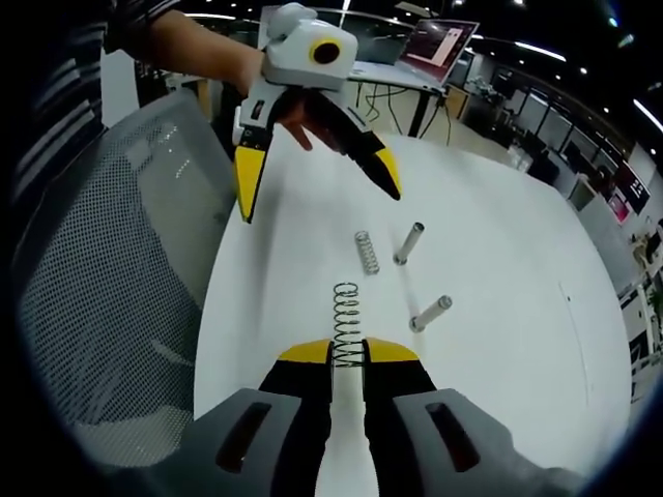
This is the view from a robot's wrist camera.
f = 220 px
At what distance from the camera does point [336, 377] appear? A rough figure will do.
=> 16 centimeters
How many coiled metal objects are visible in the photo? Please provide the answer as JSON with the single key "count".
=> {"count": 2}
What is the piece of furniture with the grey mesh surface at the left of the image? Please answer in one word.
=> Chair
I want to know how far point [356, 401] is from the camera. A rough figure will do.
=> 15 centimeters
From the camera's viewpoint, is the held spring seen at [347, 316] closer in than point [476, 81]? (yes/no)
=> Yes
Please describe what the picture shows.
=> The picture shows a white table in an office, on which two metal springs and two metal pins are arranged, with one yellow-tipped gripper holding a spring in the foreground and another gripper near a person's arm above the table.
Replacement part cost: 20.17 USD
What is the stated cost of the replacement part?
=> The stated cost of the replacement part is 20.17 USD.
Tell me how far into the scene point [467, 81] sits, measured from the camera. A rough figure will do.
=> 323 centimeters
